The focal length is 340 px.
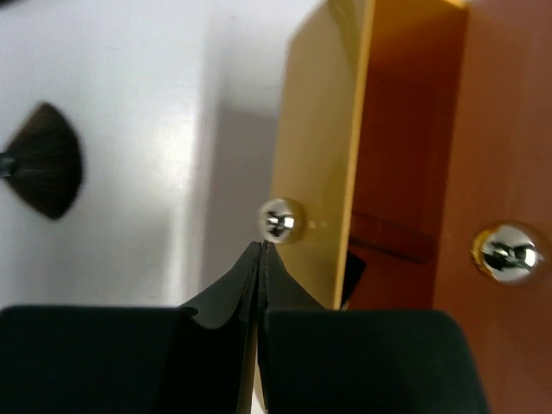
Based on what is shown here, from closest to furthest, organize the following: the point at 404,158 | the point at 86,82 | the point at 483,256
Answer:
the point at 483,256 → the point at 404,158 → the point at 86,82

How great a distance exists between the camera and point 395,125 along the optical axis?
200 mm

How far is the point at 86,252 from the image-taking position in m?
0.252

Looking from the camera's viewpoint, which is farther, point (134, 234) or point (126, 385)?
point (134, 234)

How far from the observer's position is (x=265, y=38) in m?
0.294

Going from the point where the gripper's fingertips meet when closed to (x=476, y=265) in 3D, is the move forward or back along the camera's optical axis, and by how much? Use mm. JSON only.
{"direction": "back", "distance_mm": 26}

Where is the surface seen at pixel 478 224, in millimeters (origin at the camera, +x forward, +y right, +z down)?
(129, 78, 5)

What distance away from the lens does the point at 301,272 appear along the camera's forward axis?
14.7 cm

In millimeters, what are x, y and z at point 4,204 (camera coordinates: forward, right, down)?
(231, -188, -5)

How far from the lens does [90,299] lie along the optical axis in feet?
0.835

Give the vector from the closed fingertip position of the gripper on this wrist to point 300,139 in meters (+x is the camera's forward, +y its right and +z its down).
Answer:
(0.011, 0.018, -0.051)

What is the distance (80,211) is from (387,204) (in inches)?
8.54

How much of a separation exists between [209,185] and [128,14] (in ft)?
0.466

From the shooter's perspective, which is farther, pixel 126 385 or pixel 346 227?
pixel 346 227

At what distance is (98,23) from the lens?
24.6 cm

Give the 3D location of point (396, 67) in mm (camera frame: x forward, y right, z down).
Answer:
(191, 68, -82)

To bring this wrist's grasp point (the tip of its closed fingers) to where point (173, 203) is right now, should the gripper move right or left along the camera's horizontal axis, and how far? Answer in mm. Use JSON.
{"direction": "left", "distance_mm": 77}

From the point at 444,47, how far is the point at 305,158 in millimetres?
93

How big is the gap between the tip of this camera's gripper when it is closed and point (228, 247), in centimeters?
14.8

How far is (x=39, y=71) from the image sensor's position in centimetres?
23.4

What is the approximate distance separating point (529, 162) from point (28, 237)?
0.293 metres

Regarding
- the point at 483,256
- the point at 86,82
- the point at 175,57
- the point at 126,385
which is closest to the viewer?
the point at 126,385

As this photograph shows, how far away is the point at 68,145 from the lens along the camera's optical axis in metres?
0.236

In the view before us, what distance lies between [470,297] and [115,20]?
290 millimetres

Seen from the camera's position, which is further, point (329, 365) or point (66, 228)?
point (66, 228)

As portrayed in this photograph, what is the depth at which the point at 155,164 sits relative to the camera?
26.6cm

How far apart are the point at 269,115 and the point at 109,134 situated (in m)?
0.131
